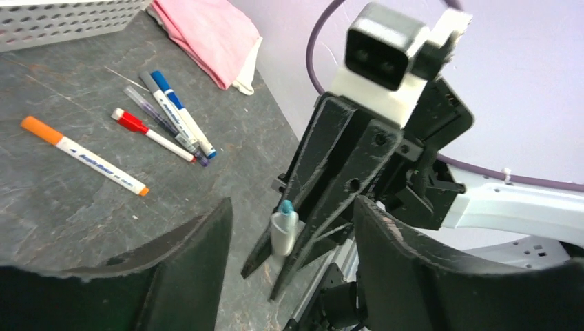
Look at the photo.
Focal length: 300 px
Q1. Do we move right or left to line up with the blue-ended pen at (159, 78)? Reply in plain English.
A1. Compared with the jaws, the blue-ended pen at (159, 78) is off to the left.

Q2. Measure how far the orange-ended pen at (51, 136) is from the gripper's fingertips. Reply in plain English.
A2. The Euclidean distance from the gripper fingertips to the orange-ended pen at (51, 136) is 25.9 centimetres.

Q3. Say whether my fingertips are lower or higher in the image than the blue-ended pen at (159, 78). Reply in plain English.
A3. The fingertips are lower in the image.

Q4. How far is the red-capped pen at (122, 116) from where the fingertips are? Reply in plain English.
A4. Right now, the red-capped pen at (122, 116) is 28.4 centimetres from the gripper tips.

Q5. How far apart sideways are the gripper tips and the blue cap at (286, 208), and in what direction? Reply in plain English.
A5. Seen from the wrist camera, the blue cap at (286, 208) is offset from the fingertips by 0.4 centimetres to the left.

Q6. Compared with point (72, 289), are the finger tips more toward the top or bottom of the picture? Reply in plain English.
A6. The finger tips are nearer the top of the picture than point (72, 289).

